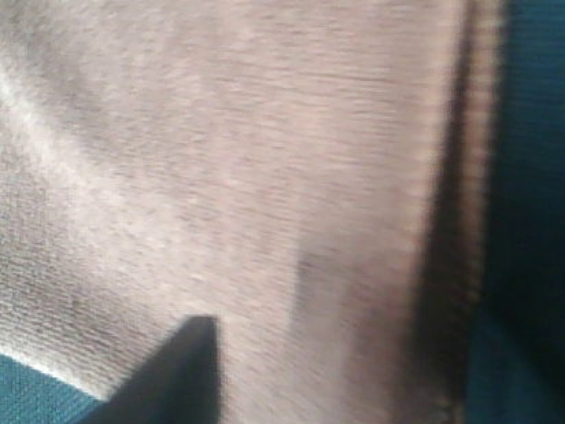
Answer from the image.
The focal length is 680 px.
The distance from the camera to the surface at <231, 340> is 6 inches.
From the viewpoint of this photo, the surface at <55, 47> is 6 inches away.
Measured from the camera, the surface at <178, 284> is 6 inches away.
The camera sees the surface at <357, 34> at a depth of 4 inches.
Measured from the camera, the surface at <63, 184> is 6 inches away.
The range from the camera to the surface at <80, 131> is 6 inches.
The Euclidean distance from the surface at <63, 184> to the surface at <167, 52> measures 2 inches.
The direct distance between the surface at <357, 34> and the surface at <80, 131> works out to 3 inches.
